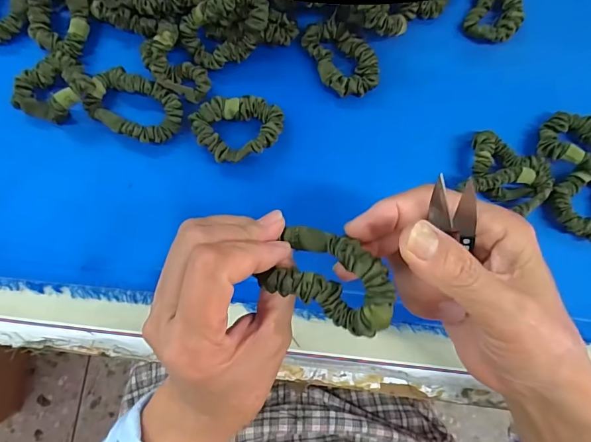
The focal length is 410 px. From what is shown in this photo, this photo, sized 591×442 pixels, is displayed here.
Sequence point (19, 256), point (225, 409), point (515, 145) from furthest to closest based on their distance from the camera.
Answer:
point (515, 145) > point (19, 256) > point (225, 409)

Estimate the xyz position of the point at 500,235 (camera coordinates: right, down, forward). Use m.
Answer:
(0.100, 0.007, 0.199)

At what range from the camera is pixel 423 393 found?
1.036ft

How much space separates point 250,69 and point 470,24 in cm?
18.4

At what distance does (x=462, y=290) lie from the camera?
178mm

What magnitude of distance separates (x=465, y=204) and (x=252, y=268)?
102 mm

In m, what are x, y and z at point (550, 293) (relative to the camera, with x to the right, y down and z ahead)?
(0.121, 0.034, 0.193)

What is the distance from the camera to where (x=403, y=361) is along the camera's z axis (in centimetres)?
30.9

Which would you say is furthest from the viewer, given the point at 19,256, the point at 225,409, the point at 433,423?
the point at 433,423

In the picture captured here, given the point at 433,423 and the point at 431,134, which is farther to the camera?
the point at 433,423

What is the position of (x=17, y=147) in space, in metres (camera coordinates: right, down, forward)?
(-0.220, -0.058, 0.323)

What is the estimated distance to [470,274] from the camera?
17.6cm

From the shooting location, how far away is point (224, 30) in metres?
0.33

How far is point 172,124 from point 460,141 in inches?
9.45

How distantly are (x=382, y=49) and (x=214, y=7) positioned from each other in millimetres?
139

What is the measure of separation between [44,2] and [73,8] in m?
0.02

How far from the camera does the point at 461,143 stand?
35.0 centimetres

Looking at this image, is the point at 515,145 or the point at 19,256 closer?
the point at 19,256

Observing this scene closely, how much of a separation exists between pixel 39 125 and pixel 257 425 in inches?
12.33

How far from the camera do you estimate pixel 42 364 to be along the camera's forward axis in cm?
92.1

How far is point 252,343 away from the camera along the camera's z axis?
205 mm

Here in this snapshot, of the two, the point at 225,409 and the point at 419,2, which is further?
the point at 419,2

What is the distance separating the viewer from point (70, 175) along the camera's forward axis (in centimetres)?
32.2
